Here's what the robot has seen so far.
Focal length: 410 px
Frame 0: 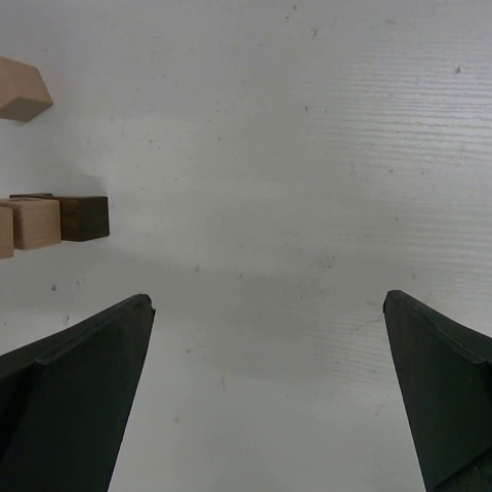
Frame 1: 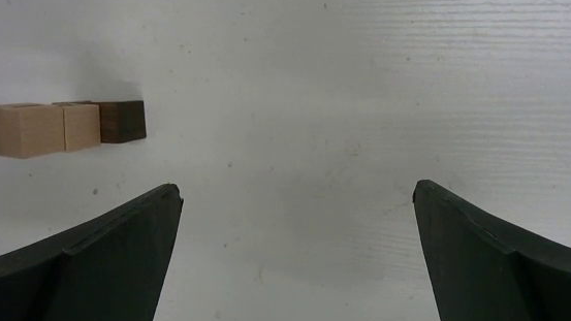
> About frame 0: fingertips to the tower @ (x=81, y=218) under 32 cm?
Yes.
